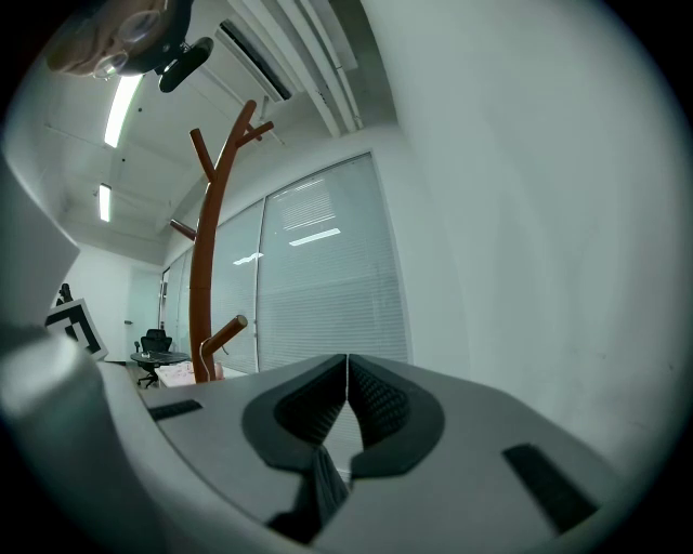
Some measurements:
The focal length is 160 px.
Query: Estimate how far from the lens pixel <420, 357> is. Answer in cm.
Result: 72
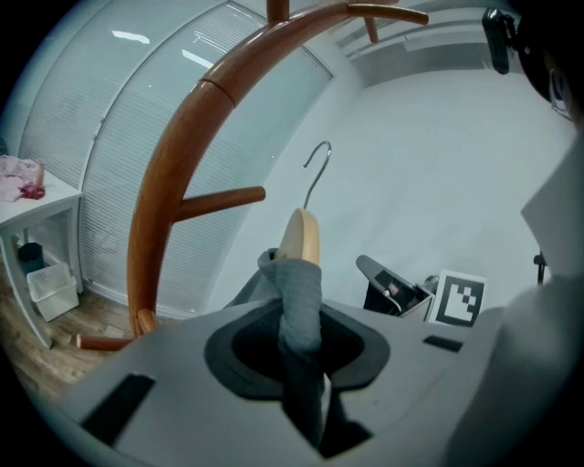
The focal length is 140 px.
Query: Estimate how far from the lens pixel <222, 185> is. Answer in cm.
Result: 74
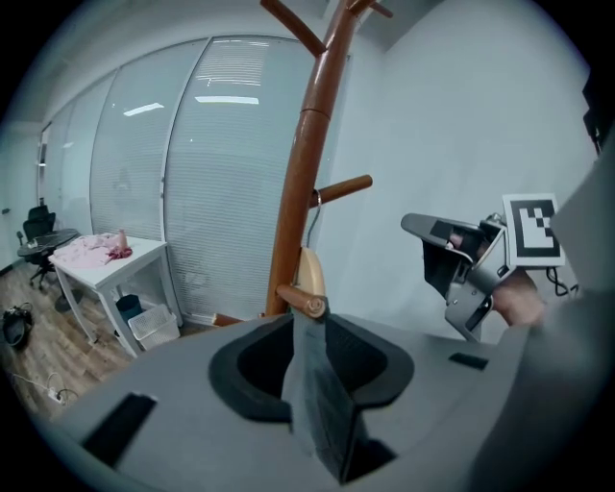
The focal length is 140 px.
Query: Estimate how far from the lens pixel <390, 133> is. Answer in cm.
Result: 67
